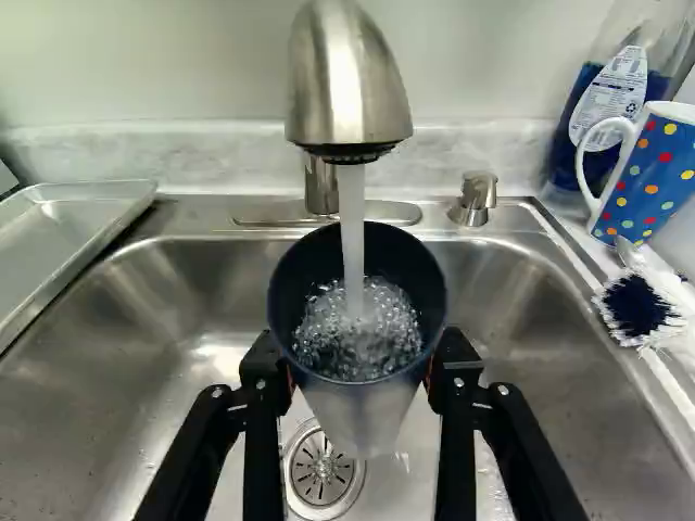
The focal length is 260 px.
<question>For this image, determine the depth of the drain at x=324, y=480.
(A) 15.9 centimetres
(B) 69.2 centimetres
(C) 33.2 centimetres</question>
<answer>(C)</answer>
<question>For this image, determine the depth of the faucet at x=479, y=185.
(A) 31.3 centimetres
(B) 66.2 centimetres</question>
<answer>(A)</answer>
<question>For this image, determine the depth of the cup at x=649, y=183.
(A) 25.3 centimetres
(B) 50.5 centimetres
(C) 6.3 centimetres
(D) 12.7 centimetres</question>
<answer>(A)</answer>
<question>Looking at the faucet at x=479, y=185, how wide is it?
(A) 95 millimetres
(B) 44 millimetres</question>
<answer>(B)</answer>
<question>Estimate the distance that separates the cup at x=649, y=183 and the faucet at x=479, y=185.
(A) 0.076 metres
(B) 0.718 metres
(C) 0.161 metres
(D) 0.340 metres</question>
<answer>(C)</answer>
